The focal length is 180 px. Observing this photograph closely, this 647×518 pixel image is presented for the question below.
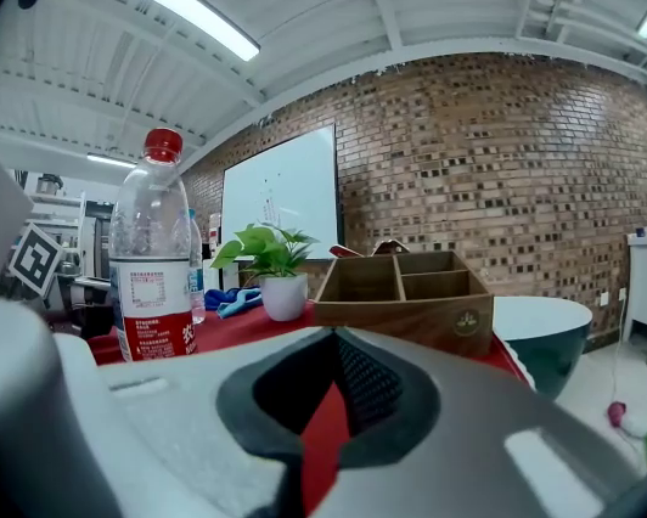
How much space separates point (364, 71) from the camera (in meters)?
1.150

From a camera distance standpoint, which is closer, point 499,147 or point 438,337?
point 438,337

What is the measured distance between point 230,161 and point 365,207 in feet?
6.202

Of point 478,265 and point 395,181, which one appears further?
point 395,181

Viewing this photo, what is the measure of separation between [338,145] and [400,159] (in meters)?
0.532

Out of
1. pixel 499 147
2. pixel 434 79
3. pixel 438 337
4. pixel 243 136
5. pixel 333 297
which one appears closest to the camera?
pixel 438 337

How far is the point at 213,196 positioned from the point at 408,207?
2.376 metres

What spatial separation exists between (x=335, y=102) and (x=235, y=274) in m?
1.918

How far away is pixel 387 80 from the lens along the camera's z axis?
107.9 centimetres

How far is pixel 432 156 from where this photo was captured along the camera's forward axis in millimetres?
1008

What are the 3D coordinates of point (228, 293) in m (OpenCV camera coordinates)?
(-0.256, 0.096, 0.471)

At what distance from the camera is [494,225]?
86.3 centimetres

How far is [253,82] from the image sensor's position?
154.0 cm

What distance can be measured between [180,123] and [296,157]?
8.179ft

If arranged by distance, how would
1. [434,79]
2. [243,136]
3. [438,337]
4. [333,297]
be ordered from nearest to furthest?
[438,337], [333,297], [434,79], [243,136]

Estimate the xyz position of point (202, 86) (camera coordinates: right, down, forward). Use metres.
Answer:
(-1.509, -1.992, 1.445)

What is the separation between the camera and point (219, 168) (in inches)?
84.79

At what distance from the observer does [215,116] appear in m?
2.008

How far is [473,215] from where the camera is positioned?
923 millimetres

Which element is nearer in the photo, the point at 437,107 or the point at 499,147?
the point at 499,147

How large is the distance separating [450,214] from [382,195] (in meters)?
0.477

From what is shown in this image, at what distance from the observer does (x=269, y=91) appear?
67.53 inches

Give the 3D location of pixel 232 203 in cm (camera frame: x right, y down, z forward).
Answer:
(-82.5, -48.4, 153.6)
